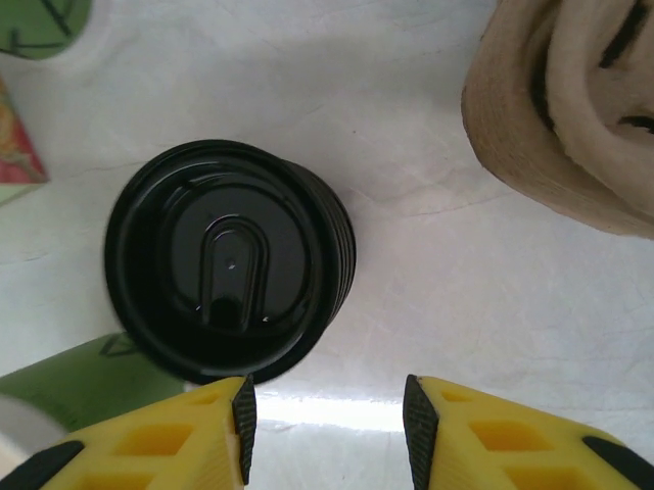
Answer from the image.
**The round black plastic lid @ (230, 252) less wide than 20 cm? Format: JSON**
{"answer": true}

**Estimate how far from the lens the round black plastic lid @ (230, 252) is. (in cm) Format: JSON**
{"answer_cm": 16.3}

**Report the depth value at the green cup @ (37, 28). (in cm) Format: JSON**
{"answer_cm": 17.3}

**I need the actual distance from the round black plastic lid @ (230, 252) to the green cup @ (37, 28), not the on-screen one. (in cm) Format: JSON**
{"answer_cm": 13.0}

